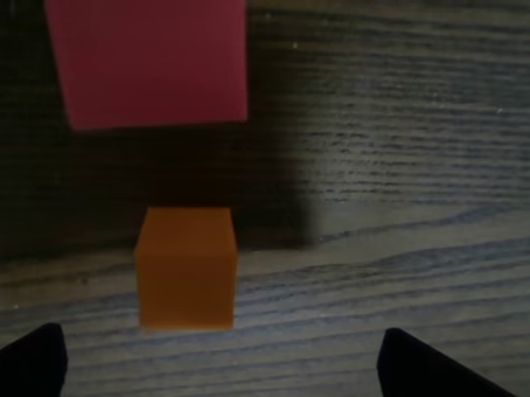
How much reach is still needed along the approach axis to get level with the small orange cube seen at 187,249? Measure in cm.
About 1.0 cm.
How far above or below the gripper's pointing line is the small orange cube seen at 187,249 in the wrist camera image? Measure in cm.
Up by 2.4 cm.
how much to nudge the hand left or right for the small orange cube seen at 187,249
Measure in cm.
Left by 0.8 cm.
